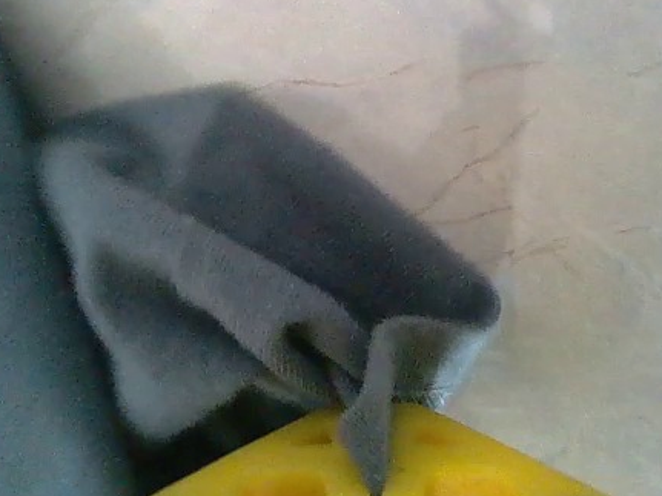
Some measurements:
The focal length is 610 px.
Input: Can you measure pixel (x=277, y=19) to pixel (x=390, y=347) (centimeters)?
Output: 5 cm
Input: Pixel (x=200, y=205) — depth (centimeters)?
Output: 9 cm
Input: Measure how far pixel (x=579, y=240) and pixel (x=490, y=364) are from each other. [centimeters]
Output: 3 cm
Input: Is pixel (x=490, y=364) out past 4 cm from the camera? Write 1 for yes and 0 for no.
Output: 1
Input: Distance of pixel (x=579, y=240) from the lens (centimeters)?
Output: 8 cm
